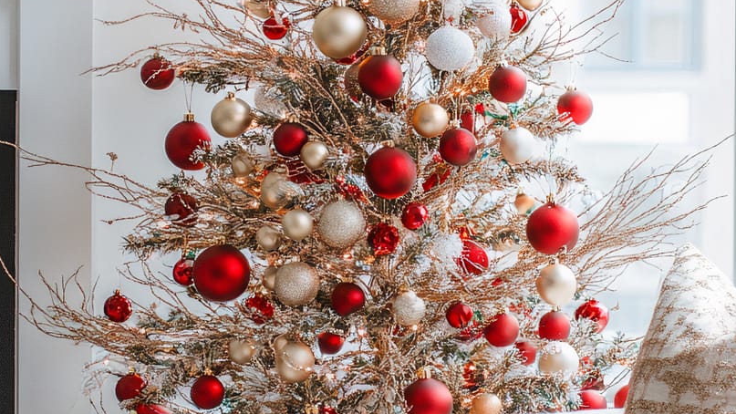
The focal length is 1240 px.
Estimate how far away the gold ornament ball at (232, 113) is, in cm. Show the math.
Endpoints: (247, 103), (217, 133)
Real size ≈ 8.0 cm
Size in the image = √((247 - 217)² + (133 - 103)²) = 42 px
Distance from the camera = focal length × real size / size in the image = 1240 × 8.0 / 42 = 236.2 cm
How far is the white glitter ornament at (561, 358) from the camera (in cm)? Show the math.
Endpoints: (538, 360), (579, 359)
Real size ≈ 7.8 cm
Size in the image = √((579 - 538)² + (360 - 359)²) = 41 px
Distance from the camera = focal length × real size / size in the image = 1240 × 7.8 / 41 = 235.9 cm
